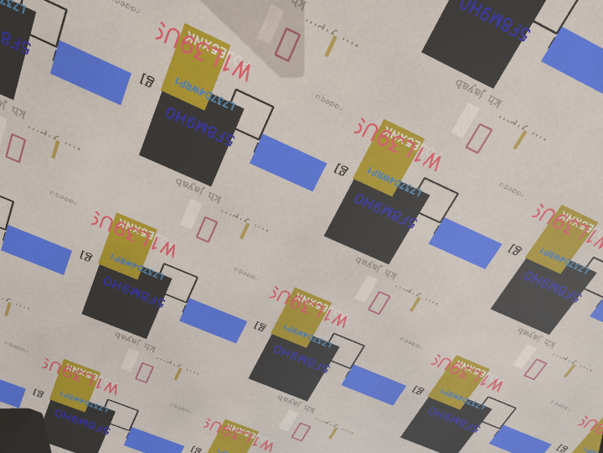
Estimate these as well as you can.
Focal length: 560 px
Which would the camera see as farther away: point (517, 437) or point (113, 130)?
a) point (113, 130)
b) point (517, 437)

b) point (517, 437)

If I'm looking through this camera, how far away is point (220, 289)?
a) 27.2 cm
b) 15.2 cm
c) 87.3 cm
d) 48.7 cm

b) 15.2 cm

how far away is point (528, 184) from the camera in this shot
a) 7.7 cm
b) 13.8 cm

b) 13.8 cm

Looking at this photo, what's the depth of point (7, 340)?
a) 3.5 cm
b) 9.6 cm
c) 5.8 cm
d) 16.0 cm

d) 16.0 cm

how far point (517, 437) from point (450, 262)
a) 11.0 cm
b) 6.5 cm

b) 6.5 cm

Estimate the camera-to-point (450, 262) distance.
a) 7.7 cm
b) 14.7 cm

b) 14.7 cm

